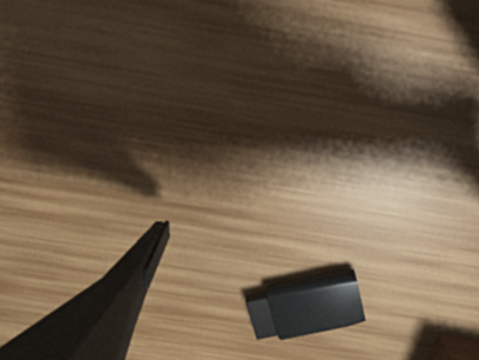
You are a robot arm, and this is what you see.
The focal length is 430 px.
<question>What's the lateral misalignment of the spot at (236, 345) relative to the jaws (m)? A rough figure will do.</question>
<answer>Left by 0.03 meters</answer>
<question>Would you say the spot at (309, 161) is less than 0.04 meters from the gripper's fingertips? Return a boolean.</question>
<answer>True</answer>
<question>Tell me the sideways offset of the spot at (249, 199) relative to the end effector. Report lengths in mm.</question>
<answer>Left by 29 millimeters</answer>
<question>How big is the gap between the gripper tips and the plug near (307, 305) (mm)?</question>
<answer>About 35 millimeters</answer>
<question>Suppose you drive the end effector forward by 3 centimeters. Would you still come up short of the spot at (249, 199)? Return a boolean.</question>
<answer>False</answer>
